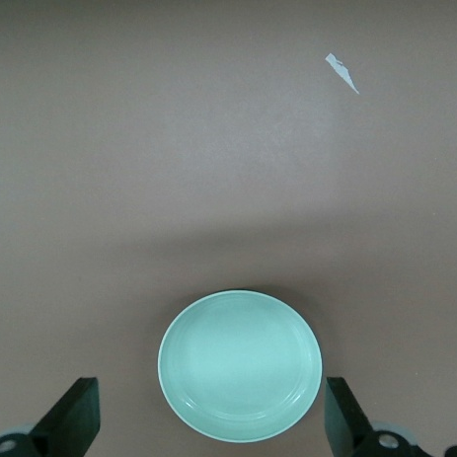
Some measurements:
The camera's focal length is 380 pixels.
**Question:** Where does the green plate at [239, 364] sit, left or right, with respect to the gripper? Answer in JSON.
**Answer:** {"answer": "right"}

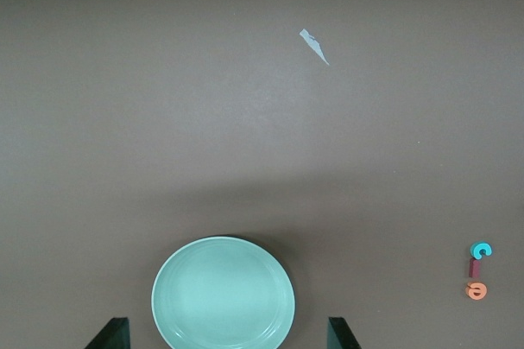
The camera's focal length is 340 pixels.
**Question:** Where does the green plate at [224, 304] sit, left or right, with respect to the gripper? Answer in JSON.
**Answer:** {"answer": "left"}

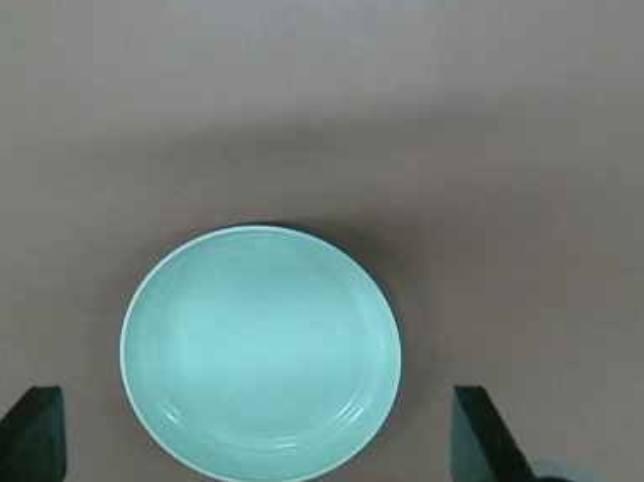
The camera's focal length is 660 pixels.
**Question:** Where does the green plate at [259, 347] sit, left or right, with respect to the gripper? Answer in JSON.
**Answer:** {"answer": "left"}

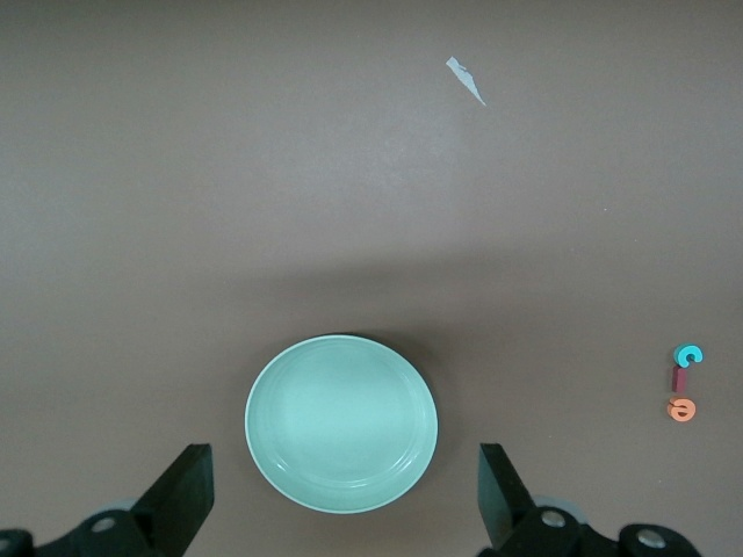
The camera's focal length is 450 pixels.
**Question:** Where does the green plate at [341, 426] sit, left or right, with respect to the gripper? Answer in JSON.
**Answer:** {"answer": "left"}

